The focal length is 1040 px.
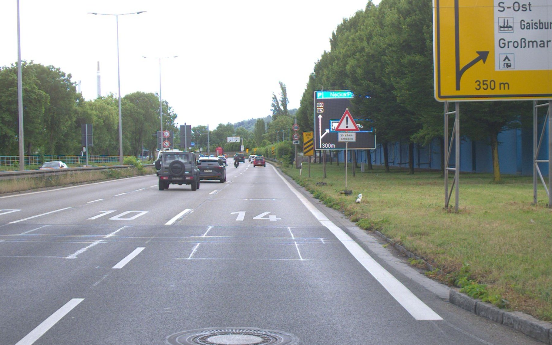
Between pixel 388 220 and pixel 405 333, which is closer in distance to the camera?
pixel 405 333

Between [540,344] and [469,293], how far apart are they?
1920 millimetres

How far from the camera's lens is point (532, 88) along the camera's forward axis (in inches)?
880

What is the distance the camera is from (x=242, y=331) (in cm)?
894

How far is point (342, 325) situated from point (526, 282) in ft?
7.48

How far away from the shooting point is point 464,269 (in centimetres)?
1283

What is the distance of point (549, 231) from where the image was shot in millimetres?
16813

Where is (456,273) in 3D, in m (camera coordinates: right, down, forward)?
(2.26, 1.25, 13.01)

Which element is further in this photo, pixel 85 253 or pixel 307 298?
pixel 85 253

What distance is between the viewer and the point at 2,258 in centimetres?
1462

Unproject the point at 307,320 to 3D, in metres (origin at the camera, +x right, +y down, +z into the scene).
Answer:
(0.29, 1.36, 9.62)

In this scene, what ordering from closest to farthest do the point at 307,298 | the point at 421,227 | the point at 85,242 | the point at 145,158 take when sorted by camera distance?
the point at 307,298, the point at 85,242, the point at 421,227, the point at 145,158

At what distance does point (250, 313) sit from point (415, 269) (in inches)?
188

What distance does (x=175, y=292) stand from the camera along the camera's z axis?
11416 mm

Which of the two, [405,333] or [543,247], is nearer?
[405,333]

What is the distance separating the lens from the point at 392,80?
54.9m

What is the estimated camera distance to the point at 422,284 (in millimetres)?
12241

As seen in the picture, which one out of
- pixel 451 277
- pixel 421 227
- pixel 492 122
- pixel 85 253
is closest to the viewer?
pixel 451 277

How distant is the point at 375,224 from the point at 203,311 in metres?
12.0

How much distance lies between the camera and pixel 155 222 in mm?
22946

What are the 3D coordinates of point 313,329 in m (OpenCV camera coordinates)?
(0.32, 1.34, 8.91)

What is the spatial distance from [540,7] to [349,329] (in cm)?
1503

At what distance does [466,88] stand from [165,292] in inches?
491
